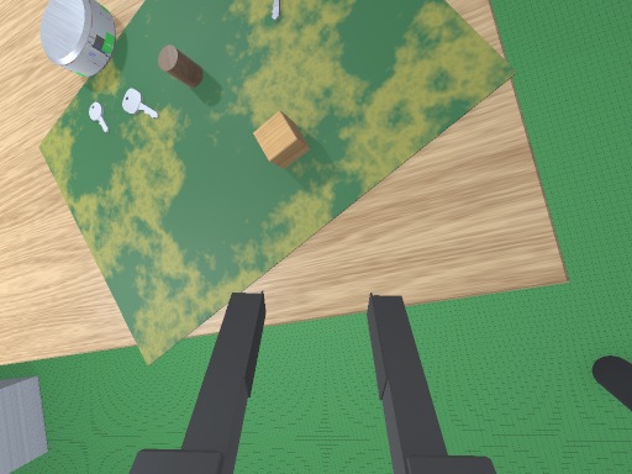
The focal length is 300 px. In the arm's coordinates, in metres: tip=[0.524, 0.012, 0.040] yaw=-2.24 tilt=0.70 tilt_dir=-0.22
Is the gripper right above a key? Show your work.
Key: at (136, 104)
Going straight down, the gripper lands at: (364, 274)
Error right in the picture ≈ -0.263 m
Error up in the picture ≈ 0.176 m
Picture right, in the arm's axes = (cos(yaw), sin(yaw)) = (cos(-2.24), sin(-2.24)) = (-0.620, -0.784)
Picture up, in the arm's axes = (-sin(yaw), cos(yaw)) = (0.784, -0.620)
Move = error right × picture right + error up × picture up = -0.263 × (-0.620, -0.784) + 0.176 × (0.784, -0.620) = (0.301, 0.097) m
Goal = tip + move = (0.524, 0.012) + (0.301, 0.097) = (0.825, 0.109) m
Distance to move = √(0.301² + 0.097²) = 0.316 m
Lined up (within 0.02 m)? 0.316 ≥ 0.02, so no
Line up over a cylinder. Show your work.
Cylinder: at (180, 66)
Going straight down, the gripper lands at: (364, 274)
Error right in the picture ≈ -0.174 m
Error up in the picture ≈ 0.190 m
Picture right, in the arm's axes = (cos(yaw), sin(yaw)) = (cos(-2.24), sin(-2.24)) = (-0.620, -0.784)
Picture up, in the arm's axes = (-sin(yaw), cos(yaw)) = (0.784, -0.620)
Move = error right × picture right + error up × picture up = -0.174 × (-0.620, -0.784) + 0.190 × (0.784, -0.620) = (0.257, 0.019) m
Goal = tip + move = (0.524, 0.012) + (0.257, 0.019) = (0.781, 0.031) m
Distance to move = √(0.257² + 0.019²) = 0.258 m
Lined up already (within 0.02 m)? 0.258 ≥ 0.02, so no
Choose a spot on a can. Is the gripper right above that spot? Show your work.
Can: at (78, 35)
Going straight down, the gripper lands at: (364, 274)
Error right in the picture ≈ -0.311 m
Error up in the picture ≈ 0.243 m
Picture right, in the arm's axes = (cos(yaw), sin(yaw)) = (cos(-2.24), sin(-2.24)) = (-0.620, -0.784)
Picture up, in the arm's axes = (-sin(yaw), cos(yaw)) = (0.784, -0.620)
Move = error right × picture right + error up × picture up = -0.311 × (-0.620, -0.784) + 0.243 × (0.784, -0.620) = (0.383, 0.093) m
Goal = tip + move = (0.524, 0.012) + (0.383, 0.093) = (0.907, 0.105) m
Distance to move = √(0.383² + 0.093²) = 0.394 m
Lined up (within 0.02 m)? 0.394 ≥ 0.02, so no
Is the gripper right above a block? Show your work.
Block: at (282, 140)
Going straight down, the gripper lands at: (364, 274)
Error right in the picture ≈ -0.064 m
Error up in the picture ≈ 0.109 m
Picture right, in the arm's axes = (cos(yaw), sin(yaw)) = (cos(-2.24), sin(-2.24)) = (-0.620, -0.784)
Picture up, in the arm's axes = (-sin(yaw), cos(yaw)) = (0.784, -0.620)
Move = error right × picture right + error up × picture up = -0.064 × (-0.620, -0.784) + 0.109 × (0.784, -0.620) = (0.125, -0.017) m
Goal = tip + move = (0.524, 0.012) + (0.125, -0.017) = (0.649, -0.005) m
Distance to move = √(0.125² + (-0.017)²) = 0.126 m
Lined up (within 0.02 m)? 0.126 ≥ 0.02, so no
